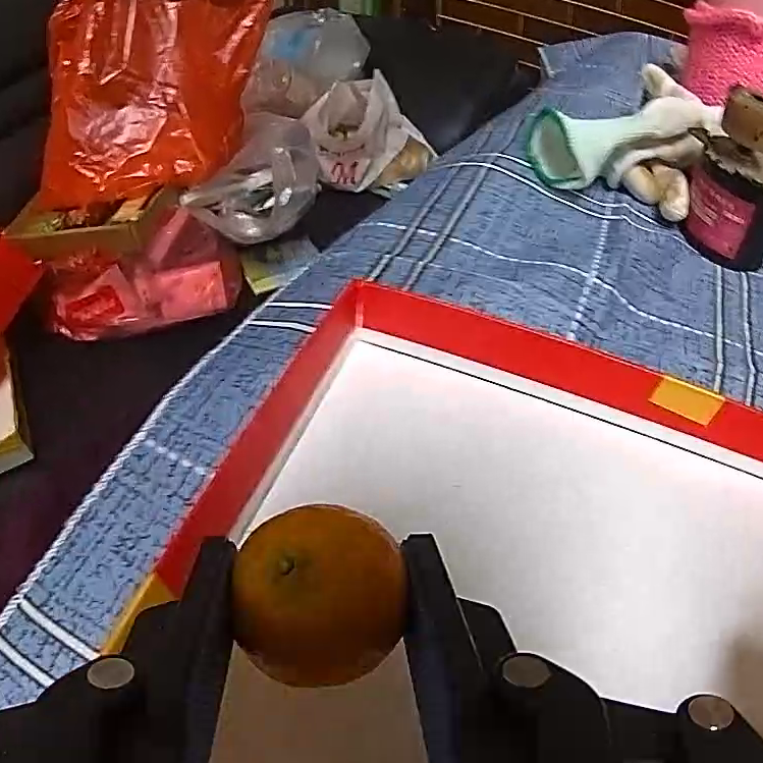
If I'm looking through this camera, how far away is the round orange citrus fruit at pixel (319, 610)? 9.7 centimeters
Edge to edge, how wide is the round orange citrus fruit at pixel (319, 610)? 3.0 centimeters
